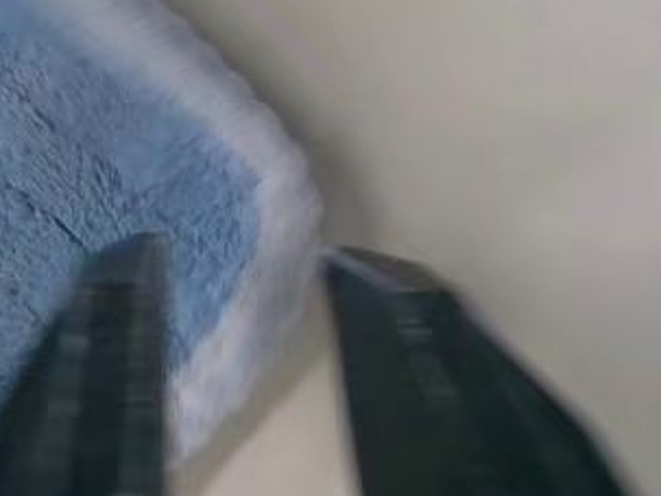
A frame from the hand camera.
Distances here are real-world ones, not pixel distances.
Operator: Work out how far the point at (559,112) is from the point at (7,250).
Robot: The 3D distance between the point at (559,112) and the point at (7,250) comes to 3.4in.
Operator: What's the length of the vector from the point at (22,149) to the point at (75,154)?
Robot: The point at (75,154) lies at a distance from the point at (22,149) of about 0.4in.
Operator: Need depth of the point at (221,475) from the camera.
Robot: The z-distance from the camera to the point at (221,475) is 4.9in.
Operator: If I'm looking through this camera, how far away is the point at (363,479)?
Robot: The depth of the point at (363,479) is 3.4in.
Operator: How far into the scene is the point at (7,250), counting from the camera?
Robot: The camera sees the point at (7,250) at a depth of 4.6in.
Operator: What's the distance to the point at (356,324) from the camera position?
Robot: The range from the camera to the point at (356,324) is 3.5in.
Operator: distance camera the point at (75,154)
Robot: The depth of the point at (75,154) is 4.9in.
